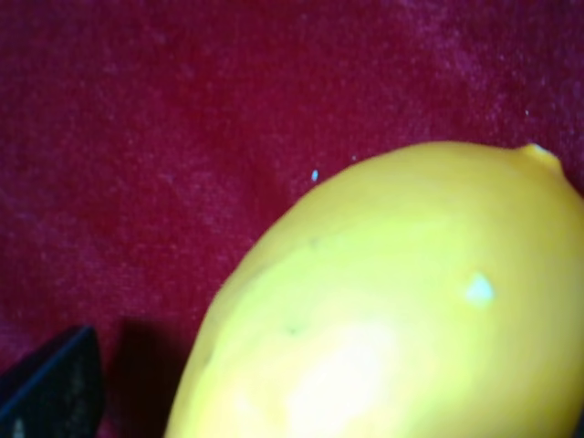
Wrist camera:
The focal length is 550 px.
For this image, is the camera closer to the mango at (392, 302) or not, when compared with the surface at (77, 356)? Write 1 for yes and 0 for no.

1

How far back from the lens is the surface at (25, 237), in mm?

Close to 129 millimetres.

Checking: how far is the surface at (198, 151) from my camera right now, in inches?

5 inches from the camera.

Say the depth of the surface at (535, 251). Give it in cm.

8 centimetres, roughly.

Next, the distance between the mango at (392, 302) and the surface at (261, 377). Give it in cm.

Around 2 centimetres, point to point.

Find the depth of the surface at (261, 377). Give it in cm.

It's 8 centimetres away.

